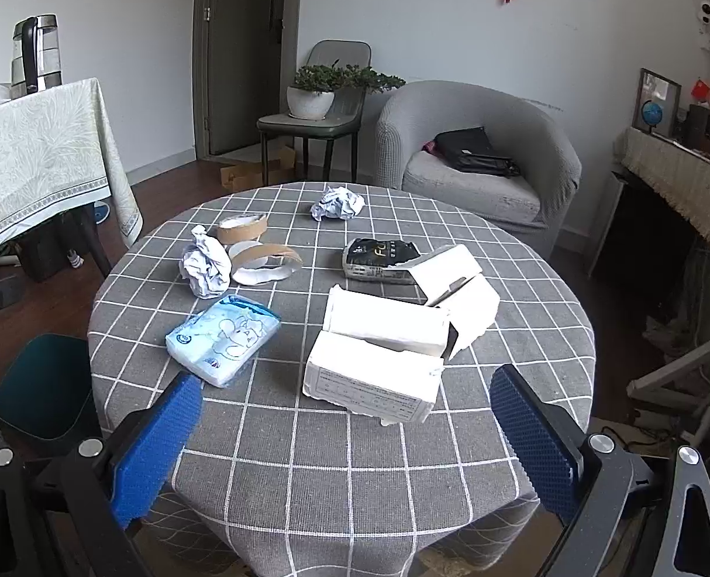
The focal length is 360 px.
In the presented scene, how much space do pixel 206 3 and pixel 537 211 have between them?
242.9cm

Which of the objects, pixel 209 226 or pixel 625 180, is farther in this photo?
pixel 625 180

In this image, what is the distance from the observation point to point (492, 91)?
1.356 meters

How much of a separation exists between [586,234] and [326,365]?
180.5 centimetres

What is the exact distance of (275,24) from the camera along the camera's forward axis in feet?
7.649

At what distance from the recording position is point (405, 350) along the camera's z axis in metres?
0.210

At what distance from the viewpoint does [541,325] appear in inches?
11.71

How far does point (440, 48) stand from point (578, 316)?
1.579 metres

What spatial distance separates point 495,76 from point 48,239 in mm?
2041

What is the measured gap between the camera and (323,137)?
1395mm

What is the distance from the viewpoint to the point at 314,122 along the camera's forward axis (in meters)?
1.447

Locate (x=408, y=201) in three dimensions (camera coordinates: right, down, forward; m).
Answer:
(0.079, -0.127, 0.510)

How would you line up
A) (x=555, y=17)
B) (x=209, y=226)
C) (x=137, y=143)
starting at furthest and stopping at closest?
(x=137, y=143)
(x=555, y=17)
(x=209, y=226)

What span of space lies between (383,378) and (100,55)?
2.278 metres

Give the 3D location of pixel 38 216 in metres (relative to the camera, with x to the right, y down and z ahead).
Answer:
(-0.687, -0.144, 0.542)

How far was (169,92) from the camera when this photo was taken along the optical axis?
1.890 meters

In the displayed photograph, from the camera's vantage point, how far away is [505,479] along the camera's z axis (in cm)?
17.8

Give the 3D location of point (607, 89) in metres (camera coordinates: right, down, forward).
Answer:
(1.161, -0.873, 1.141)

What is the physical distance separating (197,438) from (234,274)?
0.160 metres

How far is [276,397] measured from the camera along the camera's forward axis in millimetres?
221

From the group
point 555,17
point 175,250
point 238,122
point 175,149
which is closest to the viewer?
point 175,250

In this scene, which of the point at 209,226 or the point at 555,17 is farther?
the point at 555,17

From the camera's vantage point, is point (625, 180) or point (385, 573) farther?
point (625, 180)
